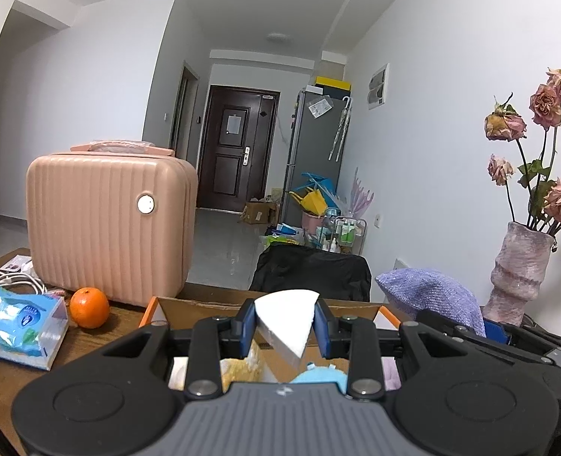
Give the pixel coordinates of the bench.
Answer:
(96, 342)

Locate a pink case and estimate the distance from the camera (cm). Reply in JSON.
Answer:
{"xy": [107, 226], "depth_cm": 35.3}

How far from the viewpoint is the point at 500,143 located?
741 mm

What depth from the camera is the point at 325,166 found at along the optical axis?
2921 mm

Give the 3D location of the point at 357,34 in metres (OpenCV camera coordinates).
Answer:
(0.835, -2.145, 2.478)

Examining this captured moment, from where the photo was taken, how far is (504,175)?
1.457 ft

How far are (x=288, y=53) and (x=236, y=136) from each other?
1.627 meters

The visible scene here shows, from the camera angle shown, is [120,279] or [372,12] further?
[372,12]

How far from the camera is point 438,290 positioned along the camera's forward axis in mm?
172

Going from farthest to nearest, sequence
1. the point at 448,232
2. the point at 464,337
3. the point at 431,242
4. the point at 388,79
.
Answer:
1. the point at 388,79
2. the point at 431,242
3. the point at 448,232
4. the point at 464,337

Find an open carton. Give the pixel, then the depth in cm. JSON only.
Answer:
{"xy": [198, 308], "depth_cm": 34.1}

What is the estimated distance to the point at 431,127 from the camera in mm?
1225

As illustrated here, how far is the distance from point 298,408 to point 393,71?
2.173 metres

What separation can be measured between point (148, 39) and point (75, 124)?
44.38 inches

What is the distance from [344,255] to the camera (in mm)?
1189

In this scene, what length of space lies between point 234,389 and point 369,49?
9.700 feet

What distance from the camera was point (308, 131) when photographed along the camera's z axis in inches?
110.91

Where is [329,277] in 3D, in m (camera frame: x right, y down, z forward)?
(0.213, 0.212, 1.188)

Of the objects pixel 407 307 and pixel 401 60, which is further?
pixel 401 60

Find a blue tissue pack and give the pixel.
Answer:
[23, 325]

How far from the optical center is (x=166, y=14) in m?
1.988

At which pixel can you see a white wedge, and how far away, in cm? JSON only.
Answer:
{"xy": [287, 324], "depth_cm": 12.6}
